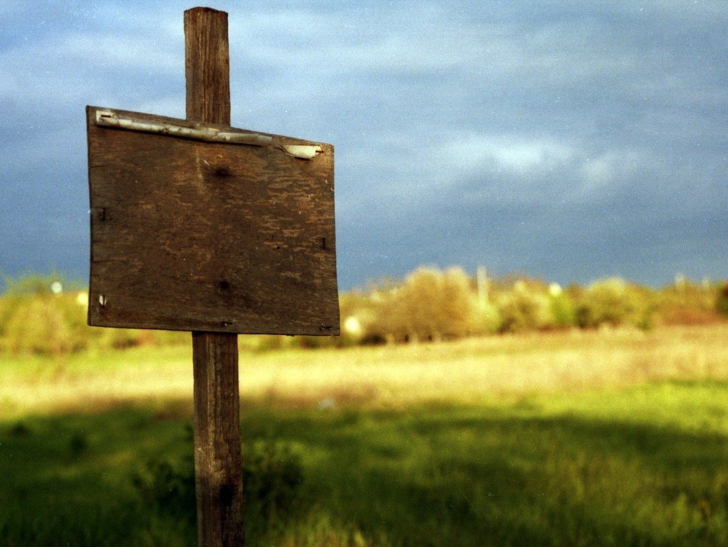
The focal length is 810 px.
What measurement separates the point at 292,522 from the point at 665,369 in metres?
13.9

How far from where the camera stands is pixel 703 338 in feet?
84.1

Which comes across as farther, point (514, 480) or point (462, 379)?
point (462, 379)

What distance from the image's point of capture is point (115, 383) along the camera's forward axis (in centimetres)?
2153

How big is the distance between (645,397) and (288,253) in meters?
12.3

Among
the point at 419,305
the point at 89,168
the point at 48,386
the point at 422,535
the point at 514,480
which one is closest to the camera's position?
the point at 89,168

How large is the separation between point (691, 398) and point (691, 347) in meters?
6.57

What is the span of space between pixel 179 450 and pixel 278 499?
5.04 m

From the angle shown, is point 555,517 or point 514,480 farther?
point 514,480

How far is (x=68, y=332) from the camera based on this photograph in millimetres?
22152

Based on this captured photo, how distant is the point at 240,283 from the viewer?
3454 millimetres

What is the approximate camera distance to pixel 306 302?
3657mm

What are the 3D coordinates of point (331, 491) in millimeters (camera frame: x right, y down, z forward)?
(-284, 1902, 7050)

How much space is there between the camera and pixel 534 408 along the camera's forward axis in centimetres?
1327

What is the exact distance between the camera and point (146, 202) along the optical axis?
324 centimetres

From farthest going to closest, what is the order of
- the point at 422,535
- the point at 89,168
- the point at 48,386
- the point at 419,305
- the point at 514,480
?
the point at 419,305 → the point at 48,386 → the point at 514,480 → the point at 422,535 → the point at 89,168

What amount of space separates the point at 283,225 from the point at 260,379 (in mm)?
16389

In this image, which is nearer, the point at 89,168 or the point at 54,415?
the point at 89,168

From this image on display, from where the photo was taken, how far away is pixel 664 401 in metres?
13.6

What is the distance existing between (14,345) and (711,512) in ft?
74.7

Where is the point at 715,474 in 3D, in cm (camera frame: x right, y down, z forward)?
(335, 191, 764)

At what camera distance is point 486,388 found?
16.1 metres

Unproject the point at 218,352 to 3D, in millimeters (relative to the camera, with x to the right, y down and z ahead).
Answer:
(-635, 345, 3514)
